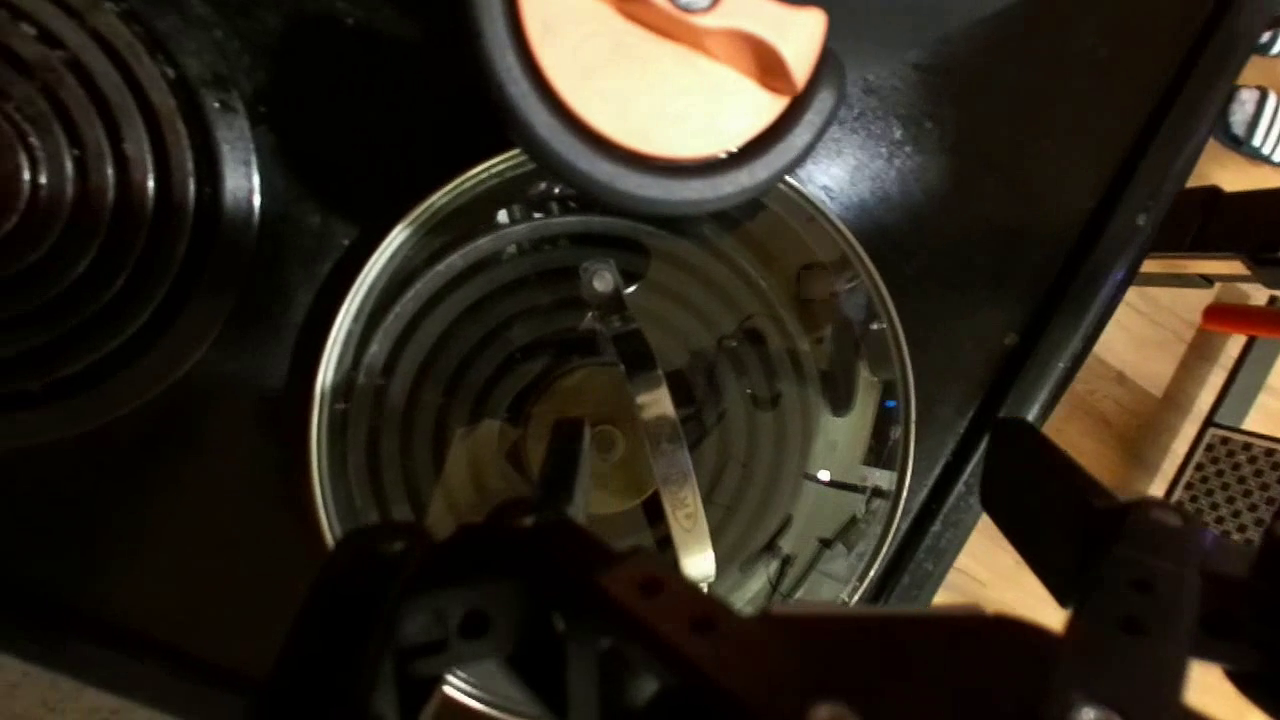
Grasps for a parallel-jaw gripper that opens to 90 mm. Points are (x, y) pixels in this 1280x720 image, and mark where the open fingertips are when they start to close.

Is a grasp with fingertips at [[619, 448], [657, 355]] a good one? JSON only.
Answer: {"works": false, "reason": "finger_hits_object"}

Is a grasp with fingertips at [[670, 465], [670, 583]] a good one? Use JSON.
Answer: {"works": false, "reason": "finger_hits_object"}

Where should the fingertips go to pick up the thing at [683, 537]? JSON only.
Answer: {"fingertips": [[590, 417], [685, 387]]}

